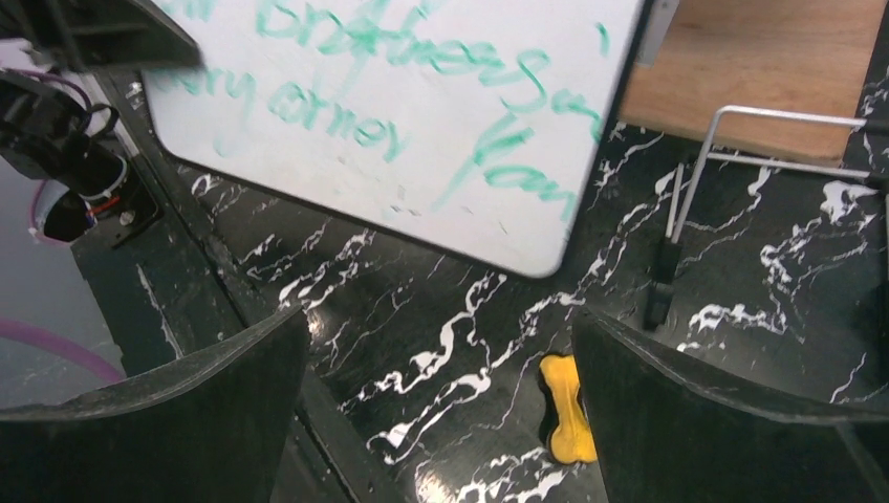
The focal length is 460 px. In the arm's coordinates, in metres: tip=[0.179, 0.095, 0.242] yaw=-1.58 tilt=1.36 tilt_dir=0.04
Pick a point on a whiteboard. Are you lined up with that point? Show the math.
Whiteboard: at (412, 112)
Where the gripper would land if lowered straight down: (497, 414)
Error right in the image: about -0.013 m
Error up in the image: about 0.118 m
Image right, in the arm's axes = (cos(yaw), sin(yaw)) = (cos(-1.58), sin(-1.58)) = (-0.009, -1.000)
Image up, in the arm's axes = (-sin(yaw), cos(yaw)) = (1.000, -0.009)
Move = error right * image right + error up * image up = -0.013 * (-0.009, -1.000) + 0.118 * (1.000, -0.009) = (0.118, 0.012) m
Target = tip + move = (0.179, 0.095) + (0.118, 0.012) = (0.297, 0.107) m
Distance to move = sqrt(0.118^2 + 0.012^2) = 0.119 m
Lined up (within 0.02 m)? 0.119 >= 0.02, so no
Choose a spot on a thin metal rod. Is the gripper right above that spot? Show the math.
Thin metal rod: at (754, 161)
Where the gripper would land if lowered straight down: (497, 414)
Error right in the image: about 0.236 m
Error up in the image: about 0.195 m
Image right, in the arm's axes = (cos(yaw), sin(yaw)) = (cos(-1.58), sin(-1.58)) = (-0.009, -1.000)
Image up, in the arm's axes = (-sin(yaw), cos(yaw)) = (1.000, -0.009)
Move = error right * image right + error up * image up = 0.236 * (-0.009, -1.000) + 0.195 * (1.000, -0.009) = (0.193, -0.238) m
Target = tip + move = (0.179, 0.095) + (0.193, -0.238) = (0.372, -0.143) m
Distance to move = sqrt(0.193^2 + (-0.238)^2) = 0.306 m
Lined up (within 0.02 m)? 0.306 >= 0.02, so no
